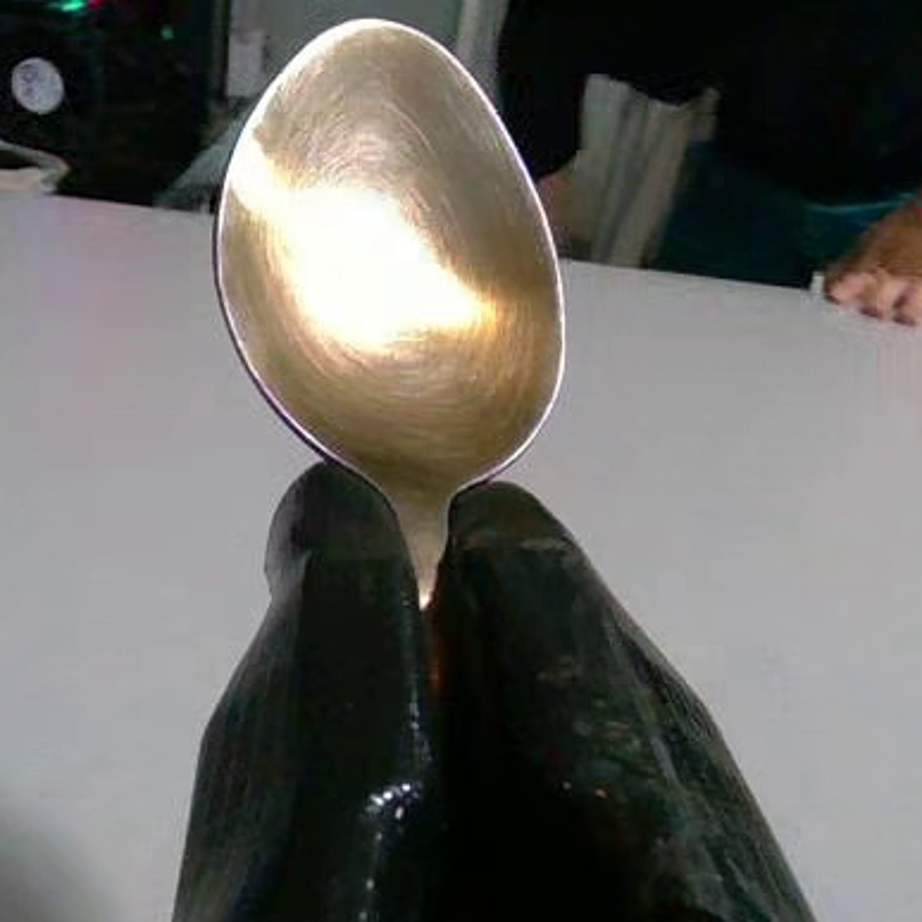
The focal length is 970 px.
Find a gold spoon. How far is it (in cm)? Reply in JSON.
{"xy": [391, 277], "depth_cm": 12.3}
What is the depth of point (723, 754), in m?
0.065
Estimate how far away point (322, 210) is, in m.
0.119
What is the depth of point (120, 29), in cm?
103.0
